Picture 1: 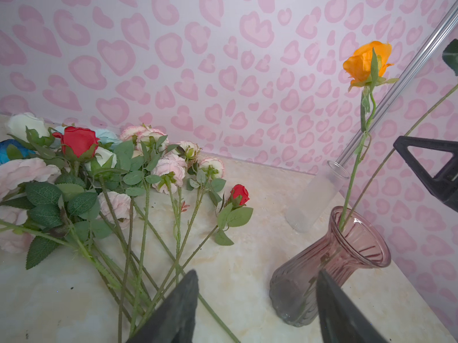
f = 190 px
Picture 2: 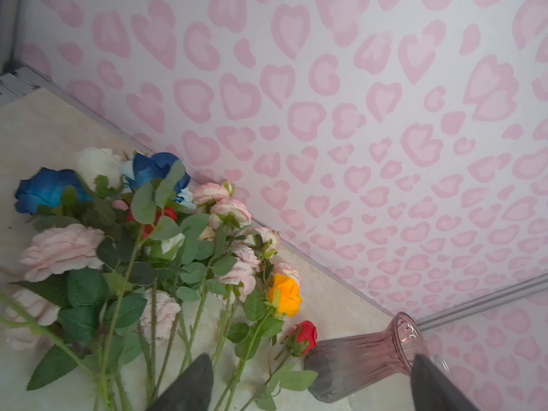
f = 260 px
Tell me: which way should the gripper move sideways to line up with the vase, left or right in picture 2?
Right
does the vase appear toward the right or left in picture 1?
Right
